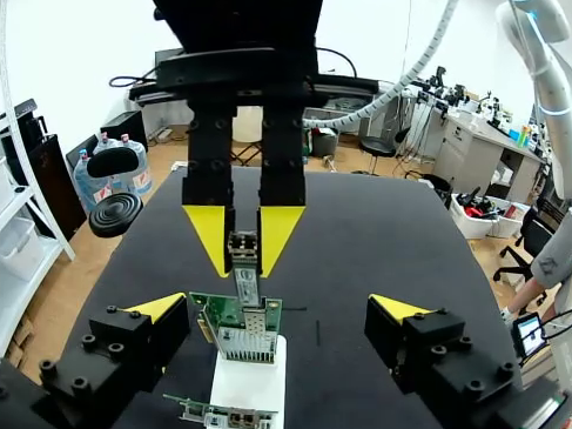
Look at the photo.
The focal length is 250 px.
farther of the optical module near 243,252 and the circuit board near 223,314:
The circuit board
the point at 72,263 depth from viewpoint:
1.134 m
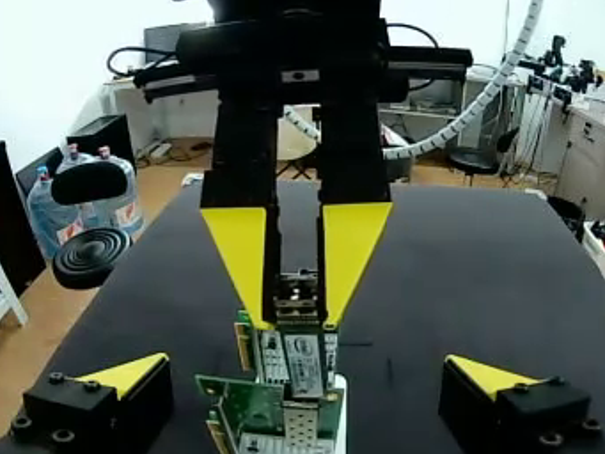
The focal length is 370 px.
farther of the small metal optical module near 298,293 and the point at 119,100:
The point at 119,100
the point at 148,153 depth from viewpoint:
2.920 m
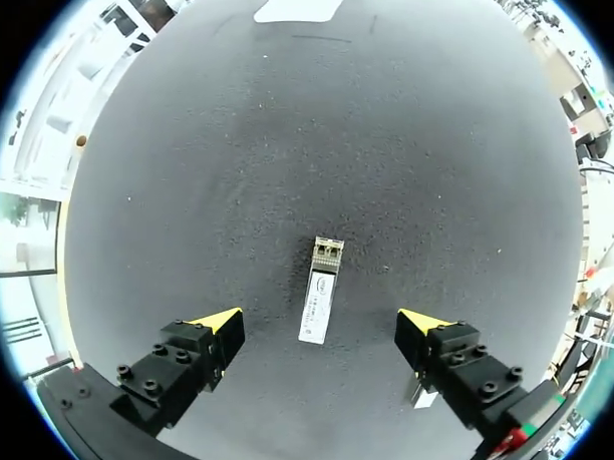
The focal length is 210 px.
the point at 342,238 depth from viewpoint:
0.113 m
